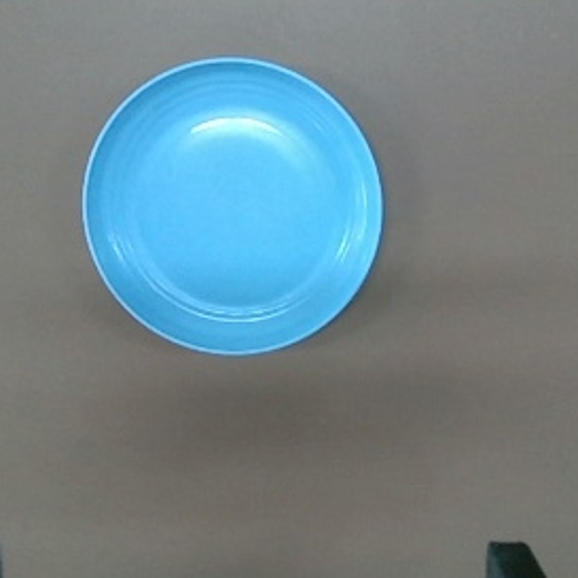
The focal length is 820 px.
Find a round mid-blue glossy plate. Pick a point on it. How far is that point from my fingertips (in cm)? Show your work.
Where the fingertips would meet: at (247, 560), depth ≈ 16.4 cm
Round mid-blue glossy plate: at (233, 183), depth ≈ 55.8 cm
Forward = object depth − fingertip depth = 55.8 − 16.4 = 39.4 cm
Right of the fingertips ≈ -3.4 cm
Down from the fingertips ≈ -10.8 cm
Distance = √(forward² + right² + down²) = √(39.4² + (-3.4)² + (-10.8)²) = 41.0 cm
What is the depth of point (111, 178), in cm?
54.8
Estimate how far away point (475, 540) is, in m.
0.608
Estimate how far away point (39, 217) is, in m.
0.570
